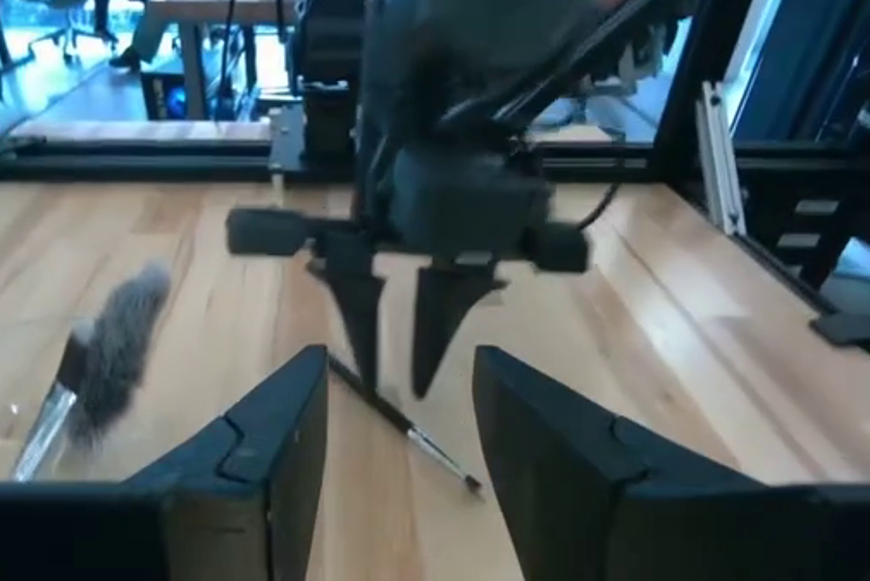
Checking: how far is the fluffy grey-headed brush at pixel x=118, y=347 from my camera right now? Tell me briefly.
Depth: 201 millimetres.
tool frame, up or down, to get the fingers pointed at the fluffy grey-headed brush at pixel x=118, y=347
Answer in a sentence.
Move the gripper down.
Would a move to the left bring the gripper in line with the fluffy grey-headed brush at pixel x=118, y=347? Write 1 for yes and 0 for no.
1
